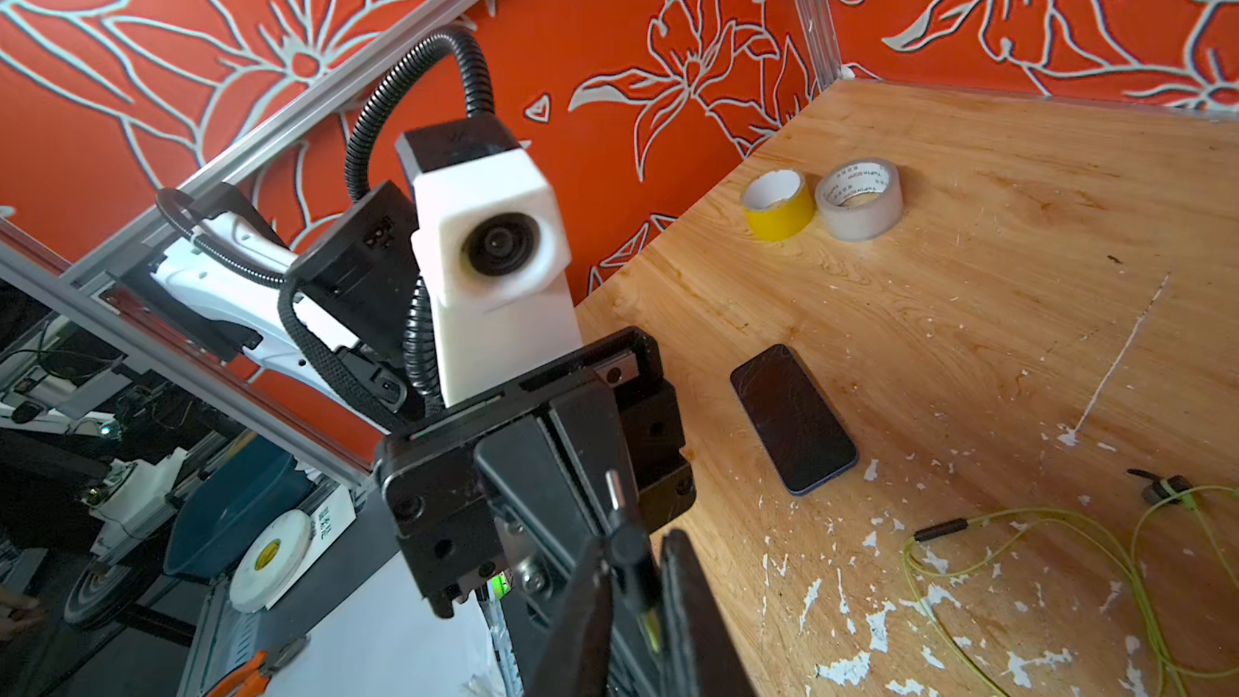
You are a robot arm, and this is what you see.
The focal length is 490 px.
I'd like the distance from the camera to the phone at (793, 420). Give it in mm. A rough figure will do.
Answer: 482mm
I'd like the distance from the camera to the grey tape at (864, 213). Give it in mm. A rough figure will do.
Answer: 581mm
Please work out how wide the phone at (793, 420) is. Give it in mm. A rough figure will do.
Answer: 73mm
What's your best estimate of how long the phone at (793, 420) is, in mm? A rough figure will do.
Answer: 147mm
